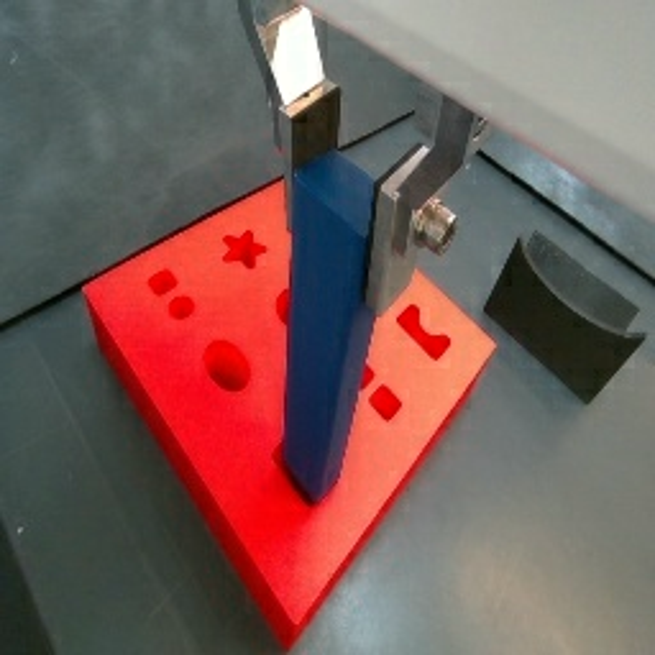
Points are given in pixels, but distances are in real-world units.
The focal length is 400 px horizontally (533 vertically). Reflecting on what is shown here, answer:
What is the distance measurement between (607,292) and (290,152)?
431 millimetres

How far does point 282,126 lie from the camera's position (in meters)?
0.130

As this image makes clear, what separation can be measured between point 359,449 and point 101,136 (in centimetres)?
30.4

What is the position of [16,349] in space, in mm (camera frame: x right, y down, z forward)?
(-239, 11, 312)

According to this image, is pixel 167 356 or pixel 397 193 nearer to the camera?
pixel 397 193

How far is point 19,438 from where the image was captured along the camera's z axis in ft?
0.907

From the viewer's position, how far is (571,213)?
1.790 feet

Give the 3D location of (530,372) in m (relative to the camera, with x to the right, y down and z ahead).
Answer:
(0.207, 0.031, 0.390)

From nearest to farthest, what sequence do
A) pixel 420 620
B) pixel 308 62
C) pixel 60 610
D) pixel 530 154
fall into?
pixel 308 62
pixel 60 610
pixel 420 620
pixel 530 154

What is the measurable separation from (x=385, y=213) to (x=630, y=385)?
42.1 cm

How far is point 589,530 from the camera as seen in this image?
1.019ft

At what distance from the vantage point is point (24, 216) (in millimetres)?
321

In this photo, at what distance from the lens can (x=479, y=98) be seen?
0.220 feet

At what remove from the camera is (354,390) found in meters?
0.181

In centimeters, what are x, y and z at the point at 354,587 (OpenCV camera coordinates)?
(2.3, 12.7, 26.2)

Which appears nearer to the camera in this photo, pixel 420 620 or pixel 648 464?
pixel 420 620

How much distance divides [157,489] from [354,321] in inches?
7.76

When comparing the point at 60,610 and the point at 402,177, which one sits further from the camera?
the point at 60,610

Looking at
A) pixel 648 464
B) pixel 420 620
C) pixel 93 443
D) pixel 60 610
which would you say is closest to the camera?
pixel 60 610

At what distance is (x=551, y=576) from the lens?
28.7cm

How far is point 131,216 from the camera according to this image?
37.2 cm

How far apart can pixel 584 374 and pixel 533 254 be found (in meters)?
0.128

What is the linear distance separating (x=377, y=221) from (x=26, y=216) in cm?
32.9
